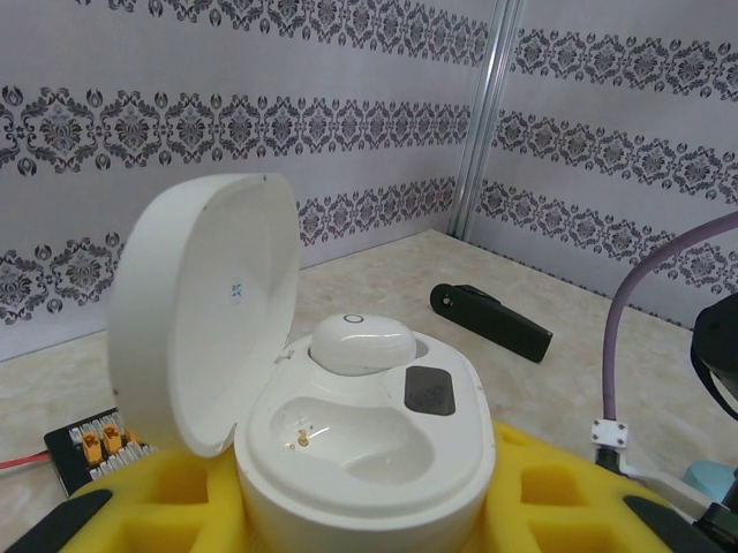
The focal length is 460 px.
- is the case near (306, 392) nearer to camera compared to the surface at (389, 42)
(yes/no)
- yes
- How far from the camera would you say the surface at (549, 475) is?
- About 6.9 cm.
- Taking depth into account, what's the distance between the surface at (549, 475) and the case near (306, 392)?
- The distance is about 4.0 cm.
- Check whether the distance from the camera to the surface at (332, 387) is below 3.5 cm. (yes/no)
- no
